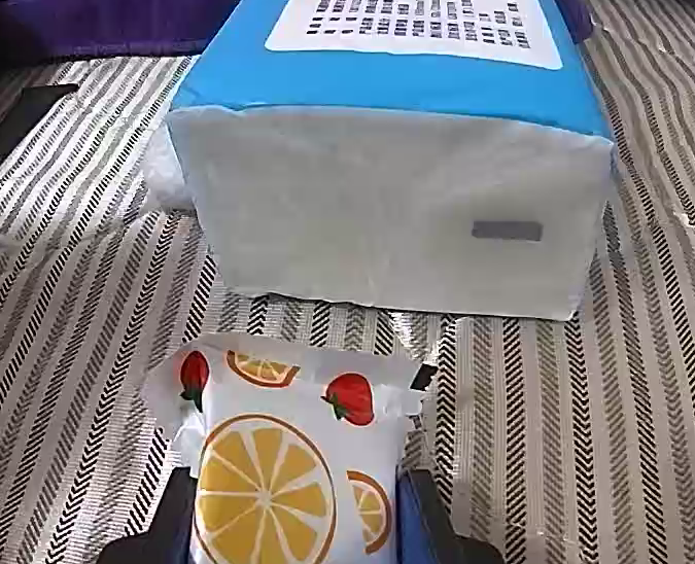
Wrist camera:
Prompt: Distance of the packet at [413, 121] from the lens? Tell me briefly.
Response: The scene depth at the packet at [413, 121] is 11.5 cm.

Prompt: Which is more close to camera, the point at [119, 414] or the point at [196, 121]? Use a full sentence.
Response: Between the point at [119, 414] and the point at [196, 121], the lens is nearest to the point at [196, 121].

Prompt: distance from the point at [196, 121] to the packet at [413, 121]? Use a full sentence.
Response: Measured point to point, the point at [196, 121] and the packet at [413, 121] are 4.2 cm apart.

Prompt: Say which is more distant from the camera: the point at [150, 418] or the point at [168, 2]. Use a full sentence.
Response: Of the point at [150, 418] and the point at [168, 2], the one farther from the camera is the point at [168, 2].

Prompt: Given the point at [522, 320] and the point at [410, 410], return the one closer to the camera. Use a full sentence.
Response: The point at [522, 320] and the point at [410, 410] differ in depth, and the closer of them is the point at [410, 410].

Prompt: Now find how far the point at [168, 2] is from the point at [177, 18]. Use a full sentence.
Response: A string stretched from the point at [177, 18] to the point at [168, 2] would measure 0.8 cm.

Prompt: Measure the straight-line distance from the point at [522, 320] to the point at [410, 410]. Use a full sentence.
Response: The distance from the point at [522, 320] to the point at [410, 410] is 4.7 cm.

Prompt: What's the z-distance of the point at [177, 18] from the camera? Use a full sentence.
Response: The z-distance from the camera to the point at [177, 18] is 25.5 cm.

